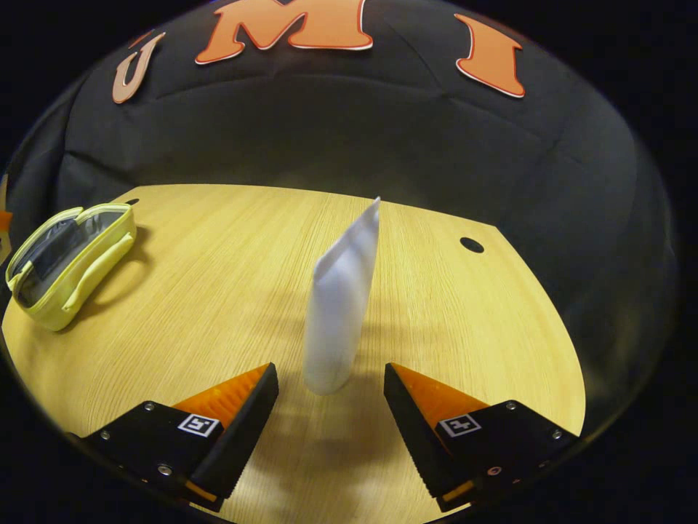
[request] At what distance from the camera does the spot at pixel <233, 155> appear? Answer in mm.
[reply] The spot at pixel <233, 155> sits about 434mm away.
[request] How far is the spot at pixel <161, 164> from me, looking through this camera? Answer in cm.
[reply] About 42.3cm.
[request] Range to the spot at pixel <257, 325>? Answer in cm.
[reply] Estimated at 22.0cm.
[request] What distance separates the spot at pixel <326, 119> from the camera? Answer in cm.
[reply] That's 36.7cm.
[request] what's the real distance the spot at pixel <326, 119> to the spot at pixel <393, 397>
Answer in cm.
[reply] Looks like 48.1cm.
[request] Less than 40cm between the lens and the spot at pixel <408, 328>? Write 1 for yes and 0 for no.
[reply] 1
